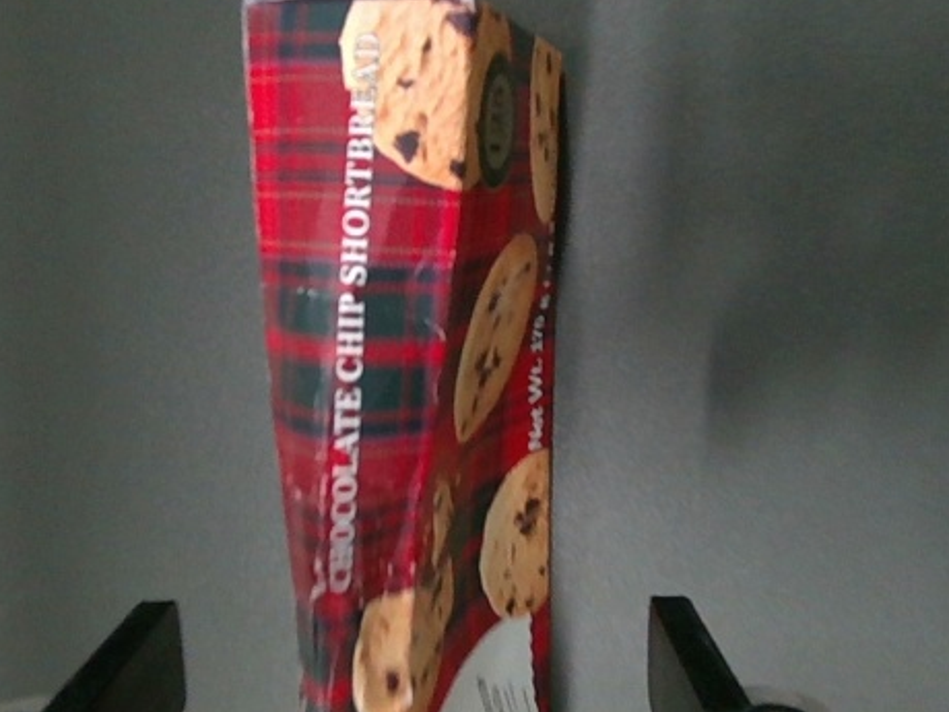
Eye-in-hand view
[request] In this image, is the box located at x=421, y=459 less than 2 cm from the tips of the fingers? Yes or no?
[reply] no
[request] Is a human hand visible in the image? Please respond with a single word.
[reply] No
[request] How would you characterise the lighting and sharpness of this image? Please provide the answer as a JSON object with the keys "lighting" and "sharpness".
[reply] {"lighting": "dim", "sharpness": "somewhat soft, with some of the small print difficult to read"}
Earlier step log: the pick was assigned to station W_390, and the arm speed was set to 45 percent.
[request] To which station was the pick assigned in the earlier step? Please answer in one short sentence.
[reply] The pick was assigned to station W_390.
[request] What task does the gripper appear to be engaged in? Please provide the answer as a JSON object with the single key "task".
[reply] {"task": "positioning the open gripper around an item of packaged food, apparently in order to grasp it"}
